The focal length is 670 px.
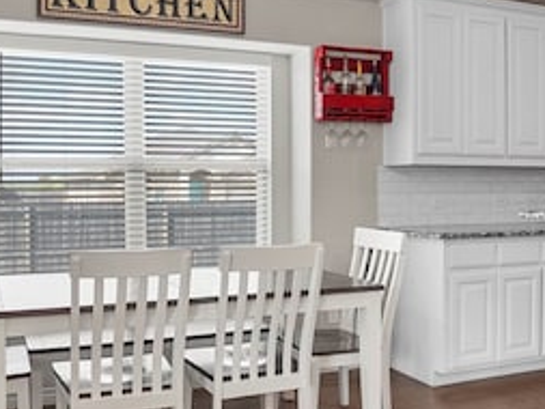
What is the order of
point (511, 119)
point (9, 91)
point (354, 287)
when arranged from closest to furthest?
point (354, 287)
point (9, 91)
point (511, 119)

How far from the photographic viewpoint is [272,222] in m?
4.42

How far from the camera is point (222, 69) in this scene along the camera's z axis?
4.24m

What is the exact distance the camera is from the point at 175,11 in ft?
12.6

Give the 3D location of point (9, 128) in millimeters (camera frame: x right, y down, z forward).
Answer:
(-1496, -436, 3712)

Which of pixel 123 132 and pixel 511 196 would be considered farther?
pixel 511 196

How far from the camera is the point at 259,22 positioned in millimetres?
4097

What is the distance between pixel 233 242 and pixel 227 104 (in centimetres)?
90

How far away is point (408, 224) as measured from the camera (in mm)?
4573

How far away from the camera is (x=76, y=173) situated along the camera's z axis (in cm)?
388

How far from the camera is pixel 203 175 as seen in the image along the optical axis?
166 inches

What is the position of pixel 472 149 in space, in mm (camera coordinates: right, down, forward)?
(1282, -358, 4349)

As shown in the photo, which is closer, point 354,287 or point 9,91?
point 354,287

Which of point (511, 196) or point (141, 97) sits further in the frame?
point (511, 196)

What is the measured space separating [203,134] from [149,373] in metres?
1.90

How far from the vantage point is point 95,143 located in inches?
154

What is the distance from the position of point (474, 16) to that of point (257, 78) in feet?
4.77

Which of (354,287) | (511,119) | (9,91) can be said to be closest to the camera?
(354,287)

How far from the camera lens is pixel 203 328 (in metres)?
3.48

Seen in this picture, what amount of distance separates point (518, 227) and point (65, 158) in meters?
3.14

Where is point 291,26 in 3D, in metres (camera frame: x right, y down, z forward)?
(0.11, -1.12, 4.19)

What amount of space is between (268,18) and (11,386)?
262 cm

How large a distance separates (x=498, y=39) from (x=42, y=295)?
3302mm
